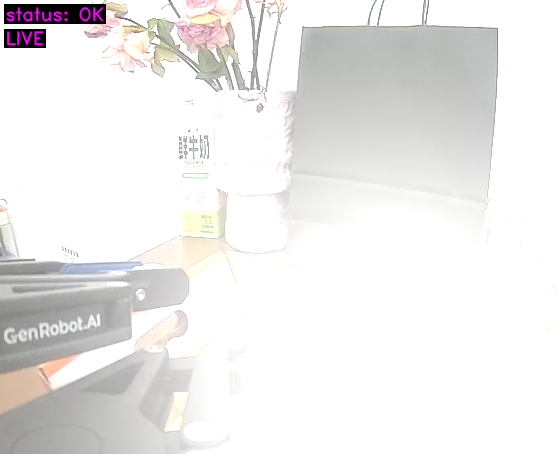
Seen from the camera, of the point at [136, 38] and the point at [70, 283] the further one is the point at [136, 38].
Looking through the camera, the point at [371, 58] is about 39.2 centimetres away.
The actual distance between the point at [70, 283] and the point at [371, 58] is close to 40.8 centimetres.
